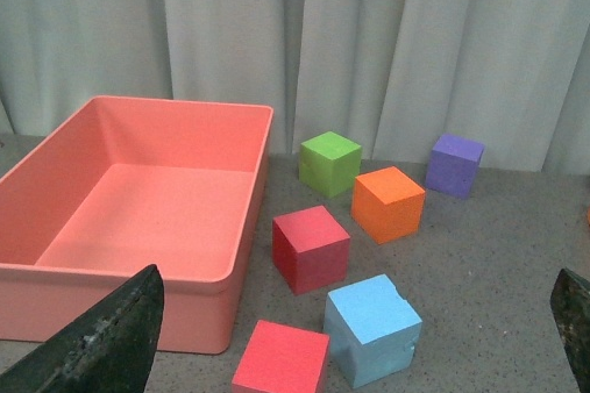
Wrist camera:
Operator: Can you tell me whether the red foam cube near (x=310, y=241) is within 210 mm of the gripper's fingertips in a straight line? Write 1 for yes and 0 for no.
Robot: 0
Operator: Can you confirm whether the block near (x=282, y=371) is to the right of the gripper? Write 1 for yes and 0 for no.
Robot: 0
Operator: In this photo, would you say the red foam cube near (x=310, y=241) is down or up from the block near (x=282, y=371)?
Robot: up
